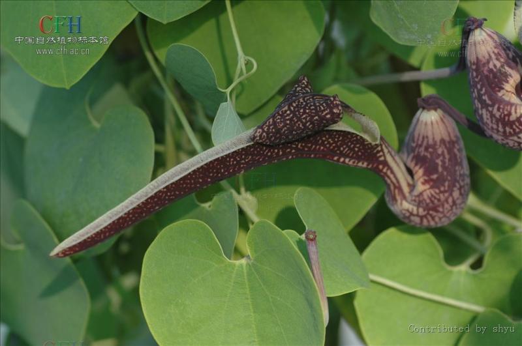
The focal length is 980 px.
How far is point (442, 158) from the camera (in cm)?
43.1
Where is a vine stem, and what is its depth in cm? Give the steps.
Location: (183, 116)
Edge pixels: (134, 21), (252, 220)
Apparent size = sqrt((252 - 134)^2 + (220 - 21)^2) = 231 px
Real size: about 11.0 cm
Depth = focal length * real size / apparent size = 980 * 11.0 / 231 = 46.7 cm
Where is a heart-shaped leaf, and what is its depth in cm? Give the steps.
Location: (84, 158)
Edge pixels: (53, 227), (93, 71)
Apparent size = sqrt((93 - 53)^2 + (227 - 71)^2) = 161 px
Real size: about 7.9 cm
Depth = focal length * real size / apparent size = 980 * 7.9 / 161 = 48.1 cm
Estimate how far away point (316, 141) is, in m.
0.413
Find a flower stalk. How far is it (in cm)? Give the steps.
Location: (317, 270)
Edge pixels: (308, 229), (327, 324)
Apparent size = sqrt((327 - 308)^2 + (324 - 229)^2) = 97 px
Real size: about 3.8 cm
Depth = focal length * real size / apparent size = 980 * 3.8 / 97 = 38.4 cm
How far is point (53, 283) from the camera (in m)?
0.486
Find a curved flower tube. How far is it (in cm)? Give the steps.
Location: (315, 140)
Edge pixels: (51, 254), (462, 146)
Apparent size = sqrt((462 - 51)^2 + (254 - 146)^2) = 425 px
Real size: about 18.1 cm
Depth = focal length * real size / apparent size = 980 * 18.1 / 425 = 41.7 cm
